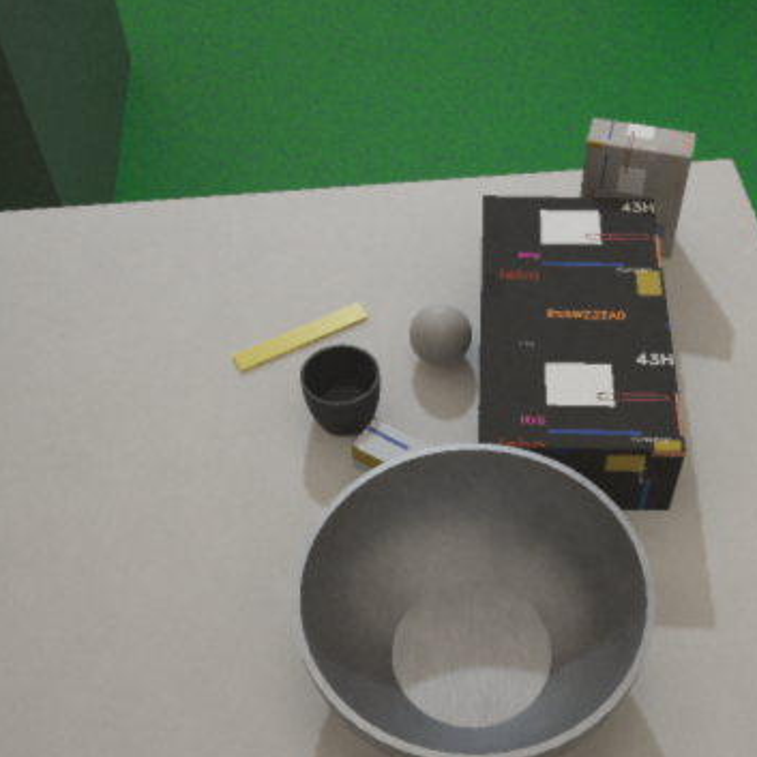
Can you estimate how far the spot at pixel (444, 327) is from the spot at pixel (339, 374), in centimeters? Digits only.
7.1

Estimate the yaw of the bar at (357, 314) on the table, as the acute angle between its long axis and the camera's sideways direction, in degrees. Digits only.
29

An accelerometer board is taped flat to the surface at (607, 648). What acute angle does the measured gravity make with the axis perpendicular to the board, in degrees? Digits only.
53

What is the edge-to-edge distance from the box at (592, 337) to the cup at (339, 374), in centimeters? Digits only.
5.9

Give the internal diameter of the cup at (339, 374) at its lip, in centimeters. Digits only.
4.3

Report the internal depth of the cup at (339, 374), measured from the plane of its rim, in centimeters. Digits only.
3.2

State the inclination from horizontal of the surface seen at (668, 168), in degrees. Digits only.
90

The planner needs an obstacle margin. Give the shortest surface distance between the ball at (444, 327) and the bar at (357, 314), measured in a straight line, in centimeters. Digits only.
4.1

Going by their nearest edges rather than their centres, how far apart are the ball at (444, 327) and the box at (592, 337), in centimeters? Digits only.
0.5

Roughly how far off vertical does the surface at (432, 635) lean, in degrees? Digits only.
90

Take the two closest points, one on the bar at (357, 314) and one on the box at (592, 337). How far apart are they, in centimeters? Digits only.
7.4

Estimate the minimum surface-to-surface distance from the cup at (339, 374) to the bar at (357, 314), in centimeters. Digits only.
4.4

